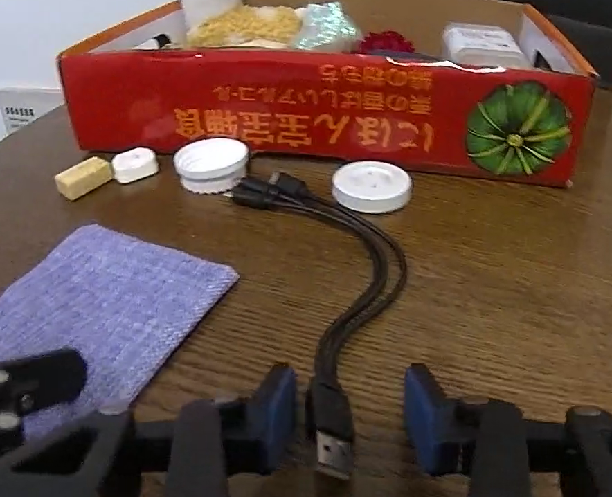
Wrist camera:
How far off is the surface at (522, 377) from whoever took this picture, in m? approximately 0.171 meters
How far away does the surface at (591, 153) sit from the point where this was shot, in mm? approximately 315 millimeters
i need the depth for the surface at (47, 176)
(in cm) approximately 31.6 centimeters
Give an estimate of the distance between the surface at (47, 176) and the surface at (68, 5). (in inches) approximately 28.7 inches
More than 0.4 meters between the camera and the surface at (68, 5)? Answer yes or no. yes
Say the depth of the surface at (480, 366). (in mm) approximately 176 millimeters
